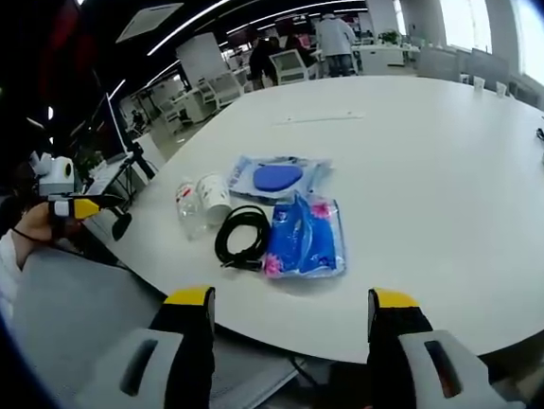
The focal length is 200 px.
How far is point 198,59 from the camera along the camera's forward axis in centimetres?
427.0

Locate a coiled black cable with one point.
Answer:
(242,236)

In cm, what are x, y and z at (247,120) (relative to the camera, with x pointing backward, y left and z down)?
(-74.6, 10.3, -33.4)

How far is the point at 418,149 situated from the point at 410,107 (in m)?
0.264

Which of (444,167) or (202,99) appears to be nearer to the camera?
(444,167)

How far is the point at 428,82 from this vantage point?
60.6 centimetres

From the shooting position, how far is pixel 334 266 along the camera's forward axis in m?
0.229

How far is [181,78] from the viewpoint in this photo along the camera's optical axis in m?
4.529

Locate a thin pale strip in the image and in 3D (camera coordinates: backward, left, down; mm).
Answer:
(319, 116), at (-571, -144, -275)

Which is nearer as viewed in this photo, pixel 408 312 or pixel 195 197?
pixel 408 312

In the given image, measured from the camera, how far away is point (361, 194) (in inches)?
12.26

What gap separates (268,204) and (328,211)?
116 mm

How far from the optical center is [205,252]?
0.339 m

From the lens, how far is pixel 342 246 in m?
0.255

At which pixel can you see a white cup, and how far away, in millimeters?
(214, 197), 348 millimeters

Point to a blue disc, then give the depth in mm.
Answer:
(278, 176), 399 mm

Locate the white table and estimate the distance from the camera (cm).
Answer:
(442, 170), 27.6 cm

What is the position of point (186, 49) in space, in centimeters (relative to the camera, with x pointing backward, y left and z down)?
(-401.4, 253.6, -434.6)

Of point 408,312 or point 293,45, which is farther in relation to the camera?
point 293,45

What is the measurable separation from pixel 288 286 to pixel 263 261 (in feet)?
0.184

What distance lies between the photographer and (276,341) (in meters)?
0.201

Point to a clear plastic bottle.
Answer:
(186, 205)

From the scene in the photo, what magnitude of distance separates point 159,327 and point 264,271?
20.8 centimetres
